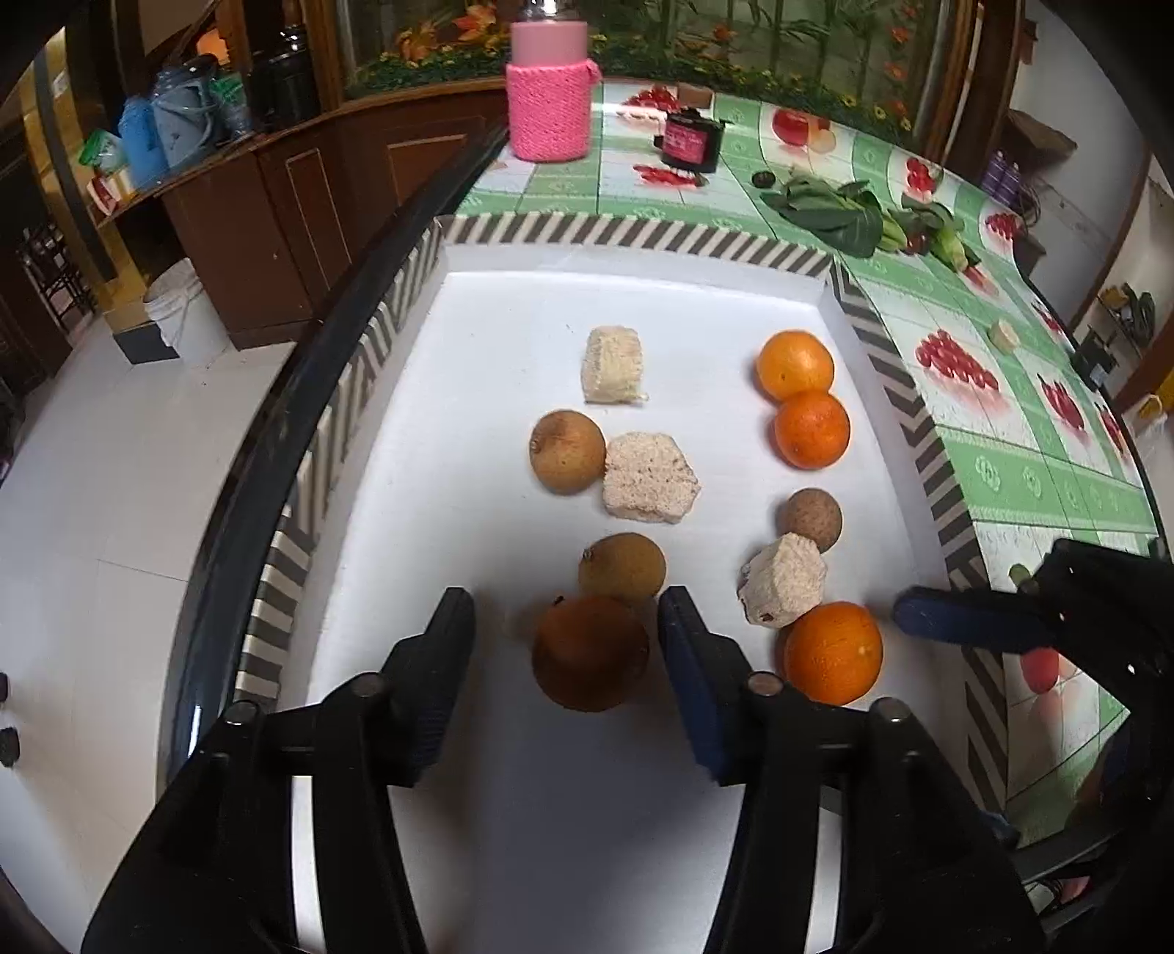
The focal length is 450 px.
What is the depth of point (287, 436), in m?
0.168
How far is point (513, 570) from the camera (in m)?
0.141
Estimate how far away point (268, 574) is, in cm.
10.0
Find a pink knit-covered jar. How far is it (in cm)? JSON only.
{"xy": [548, 97], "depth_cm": 28.5}
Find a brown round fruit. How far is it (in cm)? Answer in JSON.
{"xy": [569, 448], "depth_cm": 14.0}
